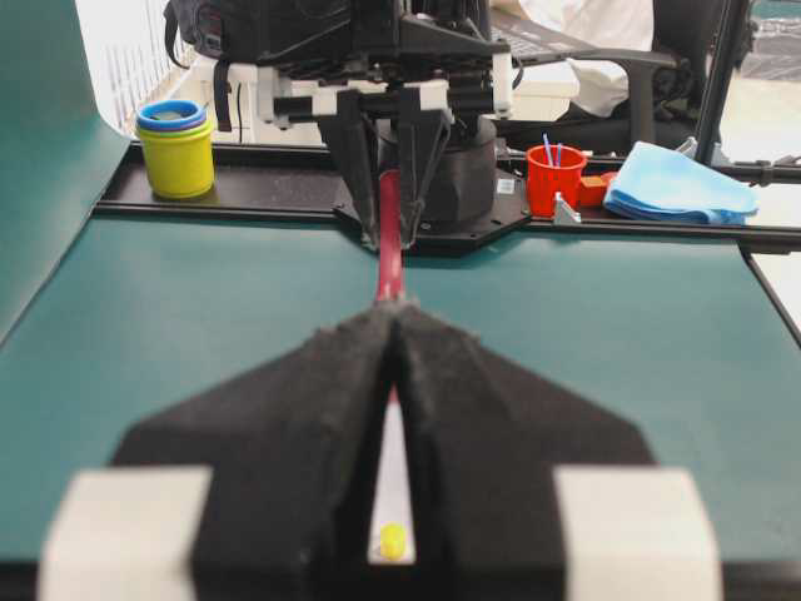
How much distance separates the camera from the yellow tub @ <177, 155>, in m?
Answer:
Roughly 0.788 m from the viewpoint.
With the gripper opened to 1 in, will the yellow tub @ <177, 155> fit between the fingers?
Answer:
No
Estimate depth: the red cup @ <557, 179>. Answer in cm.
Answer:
Around 80.9 cm.
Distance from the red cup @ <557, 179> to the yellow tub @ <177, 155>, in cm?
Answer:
38.2 cm or so.
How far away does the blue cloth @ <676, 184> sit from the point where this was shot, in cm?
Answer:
It's about 85.7 cm away.
